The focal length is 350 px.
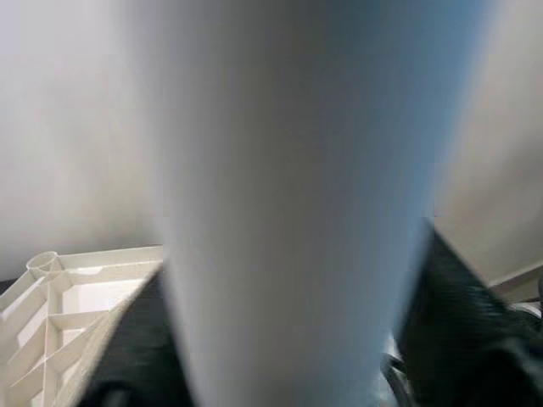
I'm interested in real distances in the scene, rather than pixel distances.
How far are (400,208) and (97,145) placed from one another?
702 millimetres

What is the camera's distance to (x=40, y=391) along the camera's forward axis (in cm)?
41.7

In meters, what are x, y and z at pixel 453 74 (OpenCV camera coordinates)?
(0.028, -0.019, 0.052)

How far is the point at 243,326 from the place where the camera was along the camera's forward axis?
74 millimetres

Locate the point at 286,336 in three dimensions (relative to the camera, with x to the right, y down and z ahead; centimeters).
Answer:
(0.3, 2.9, 7.3)

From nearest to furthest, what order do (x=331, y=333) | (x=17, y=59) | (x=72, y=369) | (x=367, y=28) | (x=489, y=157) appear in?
1. (x=367, y=28)
2. (x=331, y=333)
3. (x=72, y=369)
4. (x=17, y=59)
5. (x=489, y=157)

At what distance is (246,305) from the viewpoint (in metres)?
0.07

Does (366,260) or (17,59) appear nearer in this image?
(366,260)

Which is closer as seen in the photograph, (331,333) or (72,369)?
(331,333)

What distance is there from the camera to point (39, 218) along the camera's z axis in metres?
0.66

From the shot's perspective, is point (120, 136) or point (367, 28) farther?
point (120, 136)

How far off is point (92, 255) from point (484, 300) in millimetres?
707

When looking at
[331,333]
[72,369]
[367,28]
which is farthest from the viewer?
[72,369]

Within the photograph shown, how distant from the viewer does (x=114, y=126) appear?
2.157 ft

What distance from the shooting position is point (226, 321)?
7.4 centimetres

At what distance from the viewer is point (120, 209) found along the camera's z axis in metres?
0.72

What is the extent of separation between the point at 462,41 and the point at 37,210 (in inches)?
30.44

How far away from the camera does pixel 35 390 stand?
41.9cm

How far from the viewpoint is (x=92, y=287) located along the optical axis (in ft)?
2.01

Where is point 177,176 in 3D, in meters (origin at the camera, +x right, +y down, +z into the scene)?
(-0.018, -0.005, 0.066)

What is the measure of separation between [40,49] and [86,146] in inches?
6.75

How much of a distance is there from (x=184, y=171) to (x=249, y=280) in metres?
0.03

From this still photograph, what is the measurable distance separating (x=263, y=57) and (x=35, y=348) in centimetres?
58.3
